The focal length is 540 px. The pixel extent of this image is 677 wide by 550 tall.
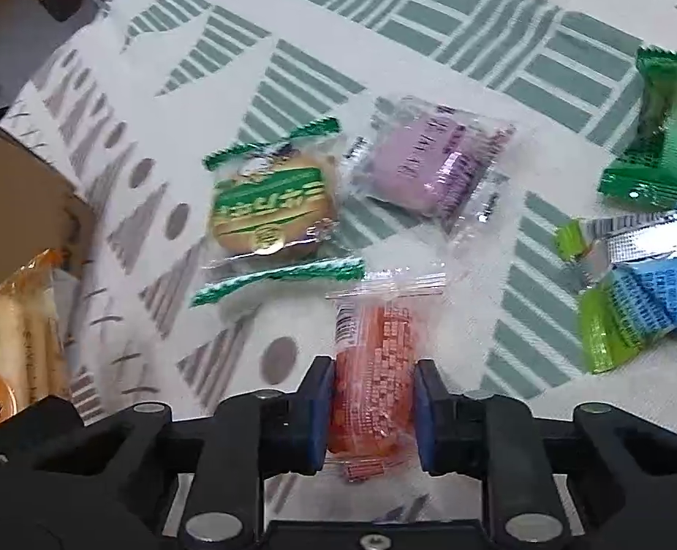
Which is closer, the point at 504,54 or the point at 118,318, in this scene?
the point at 504,54

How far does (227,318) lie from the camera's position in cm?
21.1

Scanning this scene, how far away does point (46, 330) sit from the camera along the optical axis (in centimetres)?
16.3

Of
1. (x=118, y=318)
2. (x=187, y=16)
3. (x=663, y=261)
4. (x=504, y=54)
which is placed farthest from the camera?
(x=187, y=16)

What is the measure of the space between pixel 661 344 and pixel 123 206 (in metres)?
0.25

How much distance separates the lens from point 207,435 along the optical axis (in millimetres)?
82

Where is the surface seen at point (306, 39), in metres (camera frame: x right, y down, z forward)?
(-0.018, -0.124, 0.270)

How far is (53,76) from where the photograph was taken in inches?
14.68

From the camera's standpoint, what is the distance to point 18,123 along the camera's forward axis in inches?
14.46

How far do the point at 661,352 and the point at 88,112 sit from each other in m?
0.34

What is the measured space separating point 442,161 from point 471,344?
0.06m

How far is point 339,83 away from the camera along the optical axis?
0.809 feet

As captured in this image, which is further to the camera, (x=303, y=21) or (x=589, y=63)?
(x=303, y=21)

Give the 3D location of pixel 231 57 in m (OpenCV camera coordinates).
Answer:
(-0.063, -0.123, 0.291)

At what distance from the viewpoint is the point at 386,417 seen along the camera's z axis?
13.0 centimetres

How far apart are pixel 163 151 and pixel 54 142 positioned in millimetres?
135

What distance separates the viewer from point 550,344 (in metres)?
0.16

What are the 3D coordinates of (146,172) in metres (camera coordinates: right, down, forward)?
(-0.101, -0.052, 0.270)

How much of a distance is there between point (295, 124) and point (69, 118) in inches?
7.72

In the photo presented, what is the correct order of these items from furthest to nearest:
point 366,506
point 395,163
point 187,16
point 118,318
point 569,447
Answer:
point 187,16, point 118,318, point 395,163, point 366,506, point 569,447

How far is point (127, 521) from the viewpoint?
0.06 meters

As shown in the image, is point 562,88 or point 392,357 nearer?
point 392,357
